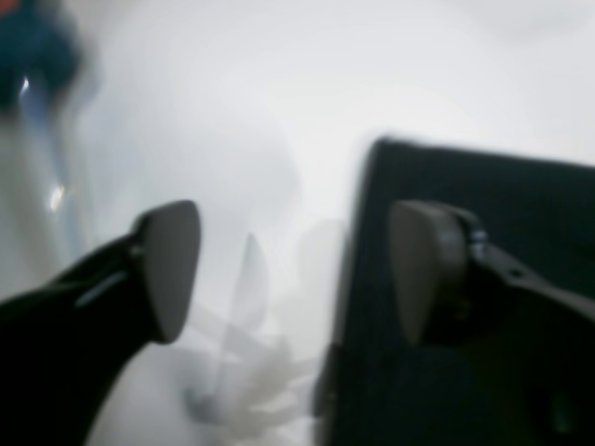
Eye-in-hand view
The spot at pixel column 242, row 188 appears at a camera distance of 171 millimetres.
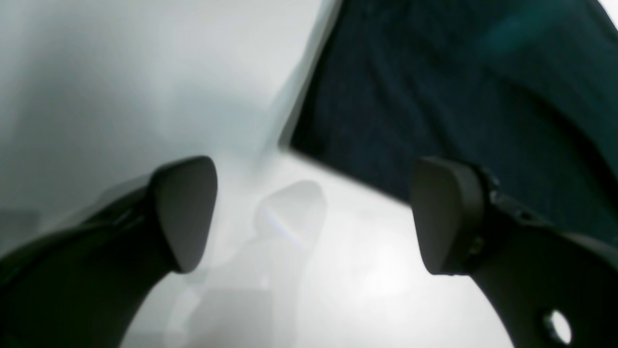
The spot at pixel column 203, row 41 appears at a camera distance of 146 millimetres.
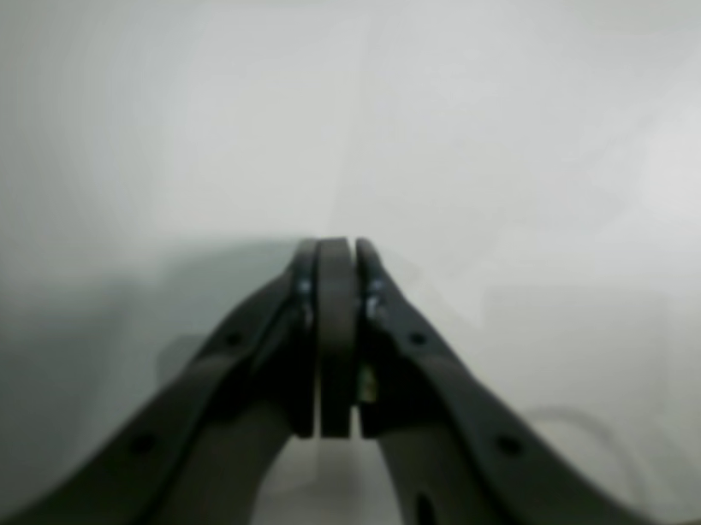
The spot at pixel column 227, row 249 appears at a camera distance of 126 millimetres.
